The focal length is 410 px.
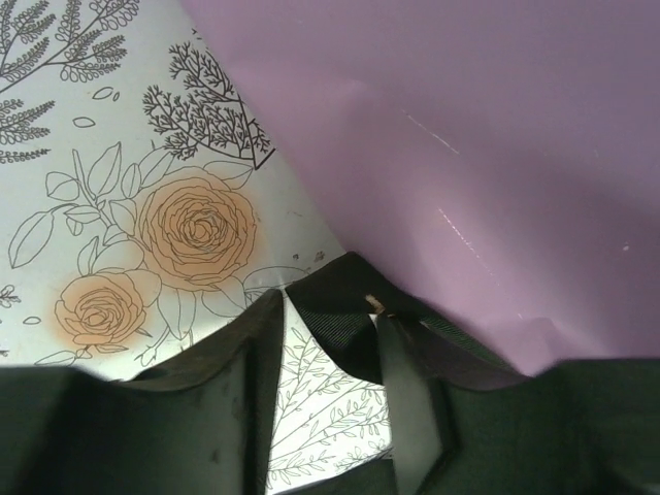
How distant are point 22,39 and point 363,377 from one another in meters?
0.158

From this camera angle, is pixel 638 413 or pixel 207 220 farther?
pixel 207 220

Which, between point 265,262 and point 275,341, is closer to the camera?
point 275,341

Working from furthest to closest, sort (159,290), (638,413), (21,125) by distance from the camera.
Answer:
(159,290)
(21,125)
(638,413)

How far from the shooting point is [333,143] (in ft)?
0.423

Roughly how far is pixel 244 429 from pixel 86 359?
0.088 m

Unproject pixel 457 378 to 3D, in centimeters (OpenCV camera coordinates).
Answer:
(2.3, 2.3, 7.0)

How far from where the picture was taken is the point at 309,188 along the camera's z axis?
14.3 centimetres

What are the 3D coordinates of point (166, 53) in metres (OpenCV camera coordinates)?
(-0.048, -0.058, 0.120)

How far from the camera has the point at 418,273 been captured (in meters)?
0.142

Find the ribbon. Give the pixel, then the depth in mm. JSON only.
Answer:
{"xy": [335, 320], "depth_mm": 152}

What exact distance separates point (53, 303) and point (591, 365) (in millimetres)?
147

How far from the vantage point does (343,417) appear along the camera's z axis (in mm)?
178

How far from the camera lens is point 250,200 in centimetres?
13.9

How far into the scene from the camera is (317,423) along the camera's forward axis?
17.4 cm

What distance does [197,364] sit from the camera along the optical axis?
3.19 inches

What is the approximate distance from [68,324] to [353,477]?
140mm

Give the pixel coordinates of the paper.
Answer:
[464, 155]

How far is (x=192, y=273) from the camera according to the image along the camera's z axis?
0.140 metres
